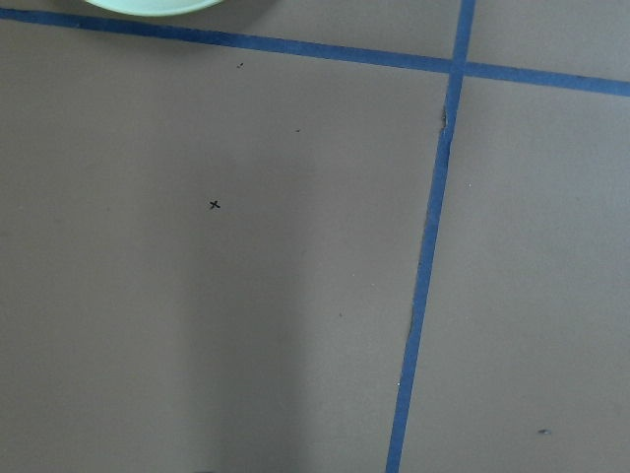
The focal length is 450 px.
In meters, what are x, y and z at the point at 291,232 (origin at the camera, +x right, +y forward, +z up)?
(-0.019, 0.351, 0.002)

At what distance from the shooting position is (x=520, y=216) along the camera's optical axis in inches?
13.39

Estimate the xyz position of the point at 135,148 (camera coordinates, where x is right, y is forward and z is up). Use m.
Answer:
(-0.141, 0.354, 0.067)

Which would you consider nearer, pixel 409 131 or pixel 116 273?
pixel 409 131

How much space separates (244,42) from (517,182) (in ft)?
0.752

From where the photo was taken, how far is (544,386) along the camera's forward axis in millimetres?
348

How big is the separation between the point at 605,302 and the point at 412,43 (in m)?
0.241

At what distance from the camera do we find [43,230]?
1.191ft

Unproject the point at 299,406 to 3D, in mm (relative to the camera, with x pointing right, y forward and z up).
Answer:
(-13, 361, -136)

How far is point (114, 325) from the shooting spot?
0.365 m

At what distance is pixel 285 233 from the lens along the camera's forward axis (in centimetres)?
35.2

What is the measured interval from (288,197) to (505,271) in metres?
0.173

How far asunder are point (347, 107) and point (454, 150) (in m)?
0.085

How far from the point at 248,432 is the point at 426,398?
14.4cm

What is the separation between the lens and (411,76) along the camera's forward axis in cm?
33.7

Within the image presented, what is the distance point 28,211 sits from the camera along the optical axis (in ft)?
1.190

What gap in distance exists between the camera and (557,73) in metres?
0.331

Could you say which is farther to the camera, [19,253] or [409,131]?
[19,253]

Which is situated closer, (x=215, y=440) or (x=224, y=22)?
(x=224, y=22)

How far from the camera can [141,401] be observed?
368mm

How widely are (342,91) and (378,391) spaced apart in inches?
9.16
